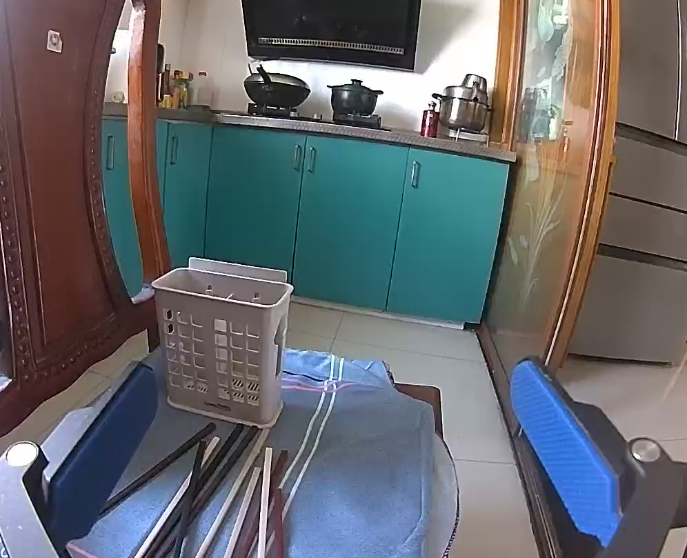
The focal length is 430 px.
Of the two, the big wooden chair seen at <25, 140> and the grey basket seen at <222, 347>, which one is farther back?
The grey basket.
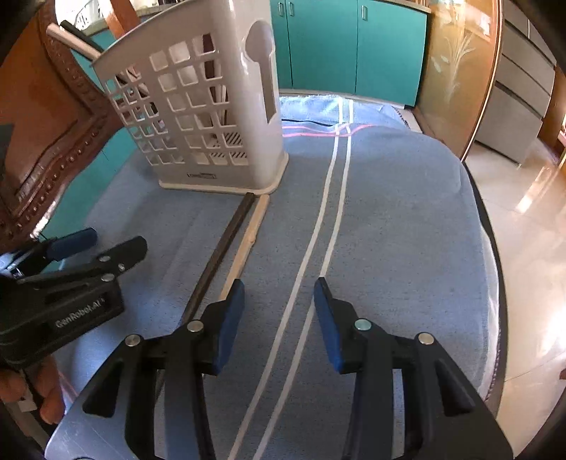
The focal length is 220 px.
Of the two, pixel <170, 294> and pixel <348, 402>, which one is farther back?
Pixel <170, 294>.
